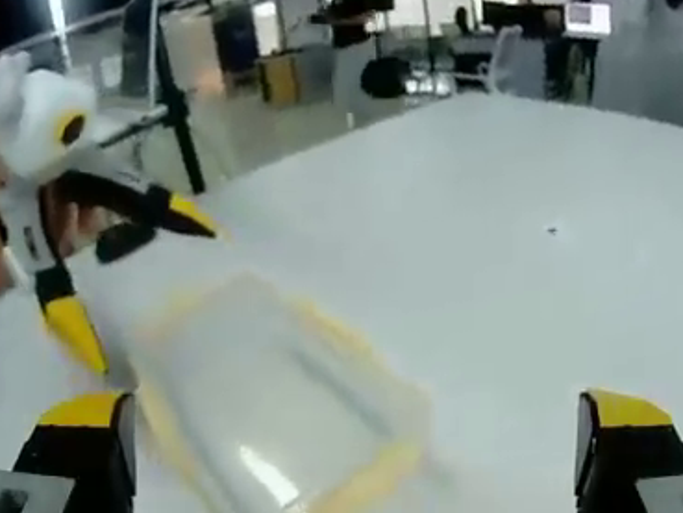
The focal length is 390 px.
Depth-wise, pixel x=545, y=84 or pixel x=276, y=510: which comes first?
Pixel x=276, y=510.
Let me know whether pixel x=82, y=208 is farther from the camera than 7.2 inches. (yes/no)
Yes.
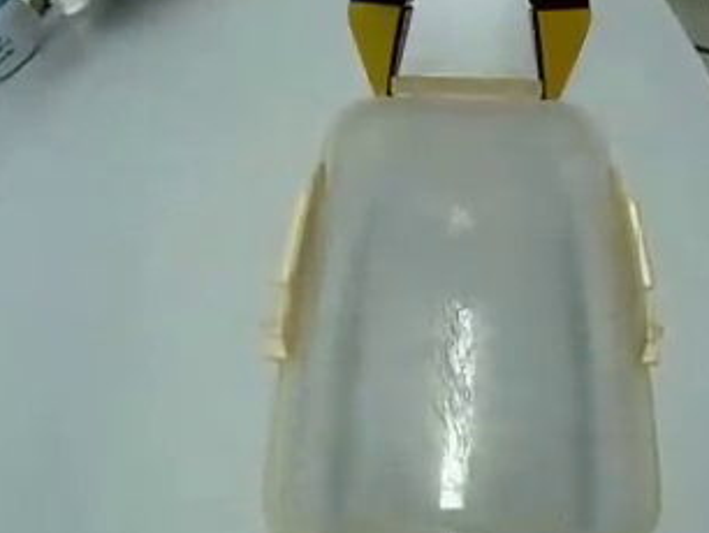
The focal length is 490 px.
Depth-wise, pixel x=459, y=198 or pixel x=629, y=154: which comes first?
Pixel x=459, y=198.
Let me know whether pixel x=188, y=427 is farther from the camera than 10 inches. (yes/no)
No.
